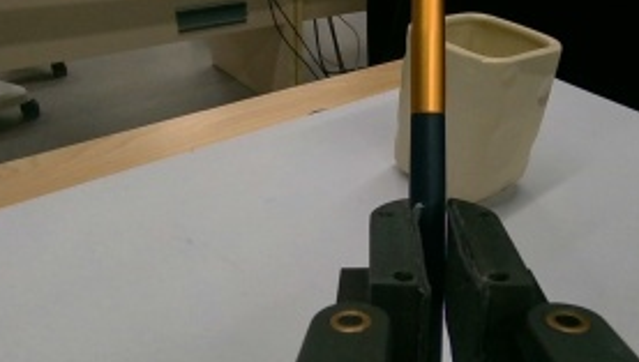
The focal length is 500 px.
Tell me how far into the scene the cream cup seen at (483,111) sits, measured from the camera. Around 29.5 cm.
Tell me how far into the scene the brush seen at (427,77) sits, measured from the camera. Around 9.1 cm.
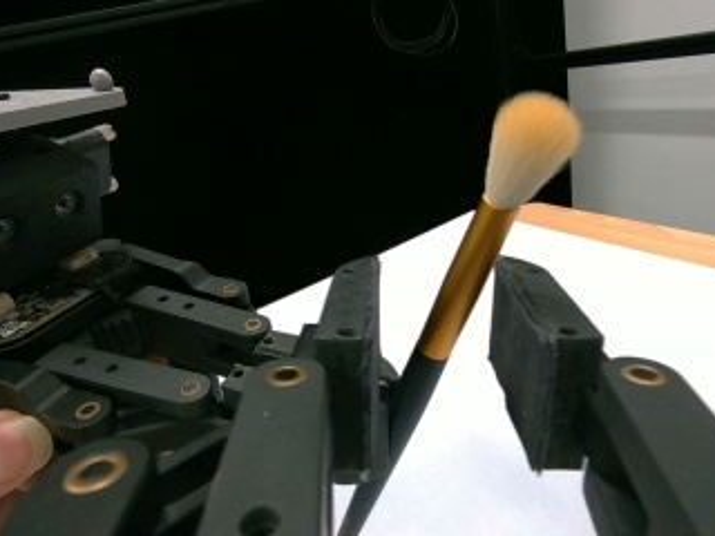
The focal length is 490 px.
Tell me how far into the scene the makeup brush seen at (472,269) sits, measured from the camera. Around 8.7 cm.
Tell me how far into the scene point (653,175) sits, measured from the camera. Around 145.2 cm.
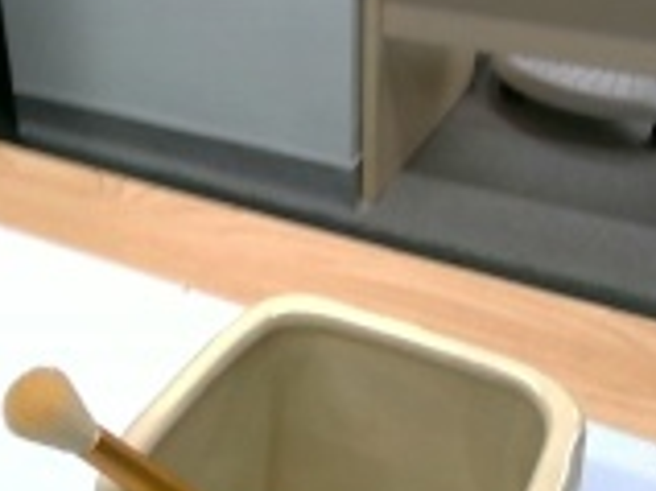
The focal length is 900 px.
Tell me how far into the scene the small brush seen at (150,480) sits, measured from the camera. Around 16.7 cm.
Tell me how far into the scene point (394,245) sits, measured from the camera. Around 153.6 cm.
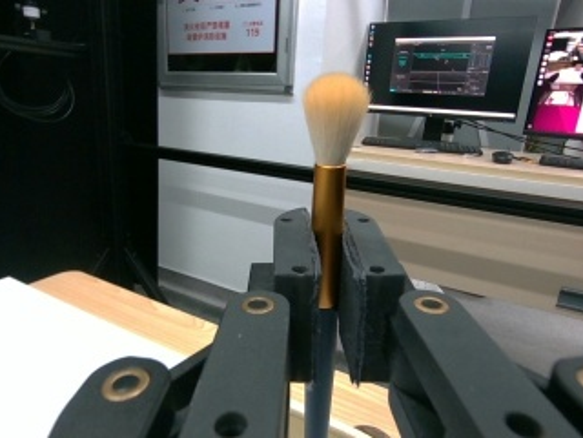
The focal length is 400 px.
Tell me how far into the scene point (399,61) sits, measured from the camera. Around 158.1 cm.
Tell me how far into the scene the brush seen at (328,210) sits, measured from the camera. Around 9.6 cm.
